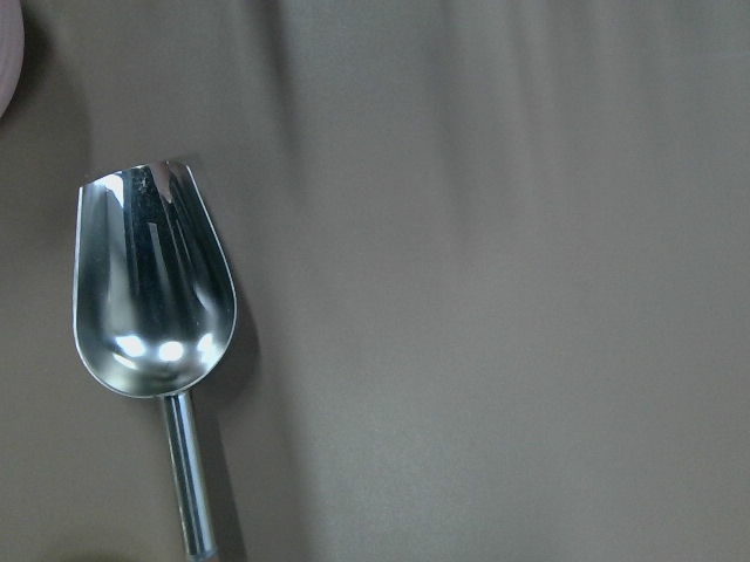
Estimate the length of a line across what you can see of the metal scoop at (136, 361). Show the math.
Actual size ~ 8.0 cm
Endpoints: (82, 361), (220, 361)
Size in pixels = 220 - 82 = 138 px
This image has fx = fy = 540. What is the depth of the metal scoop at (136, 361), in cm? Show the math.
Distance from the camera = focal length * actual size / size in pixels = 540 * 8.0 / 138 = 31.3 cm
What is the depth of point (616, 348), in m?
0.359
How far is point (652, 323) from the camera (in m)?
0.358
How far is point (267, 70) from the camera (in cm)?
35.1
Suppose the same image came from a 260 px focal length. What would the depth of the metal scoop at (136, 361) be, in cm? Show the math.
Distance from the camera = focal length * actual size / size in pixels = 260 * 8.0 / 138 = 15.1 cm
